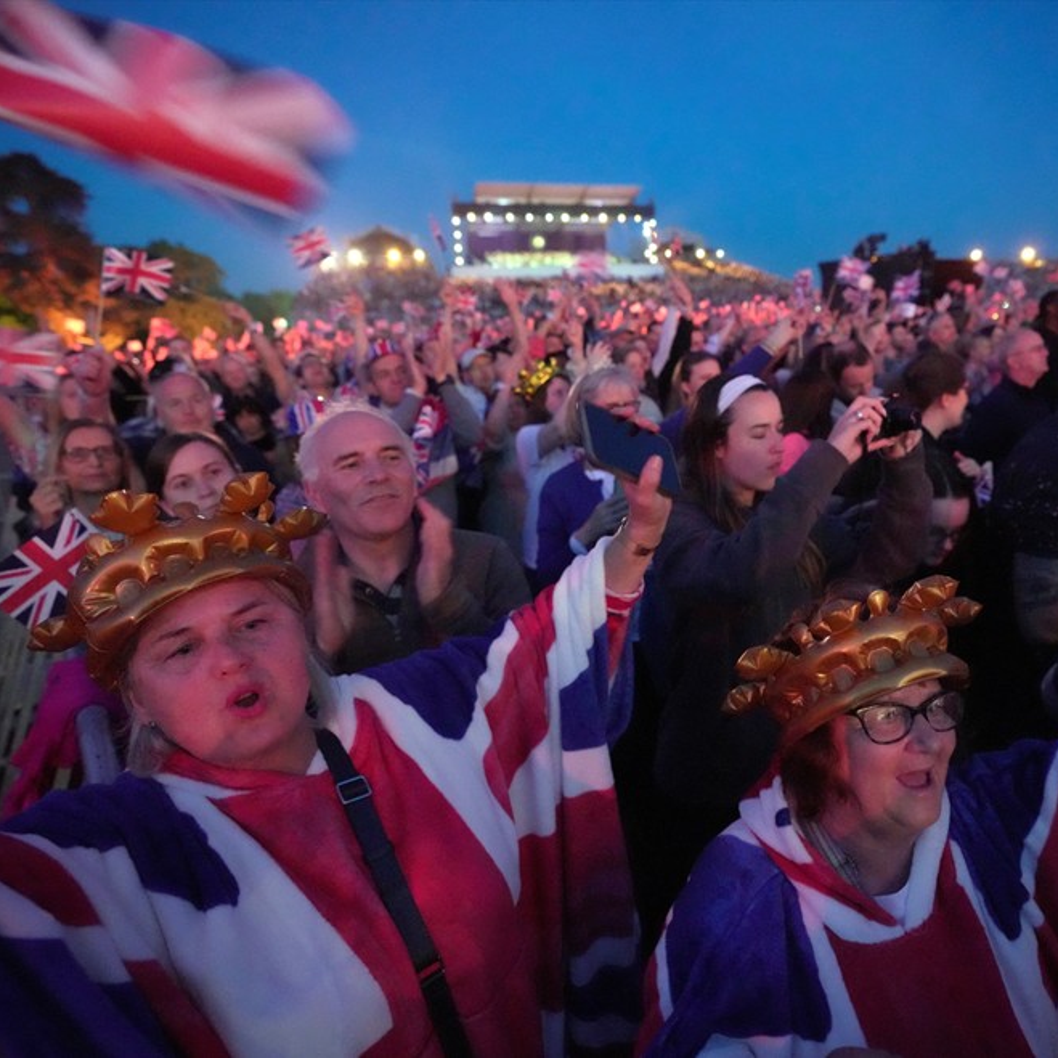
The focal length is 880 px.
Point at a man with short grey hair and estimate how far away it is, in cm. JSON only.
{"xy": [392, 548], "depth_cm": 146.4}
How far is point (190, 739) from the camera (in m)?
0.914
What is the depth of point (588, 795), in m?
1.152
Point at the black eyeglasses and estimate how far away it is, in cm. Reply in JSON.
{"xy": [906, 715], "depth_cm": 96.7}
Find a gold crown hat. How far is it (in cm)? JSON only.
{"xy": [170, 567], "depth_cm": 92.1}
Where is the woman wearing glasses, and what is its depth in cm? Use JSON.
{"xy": [581, 482], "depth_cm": 210.3}
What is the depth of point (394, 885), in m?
0.936
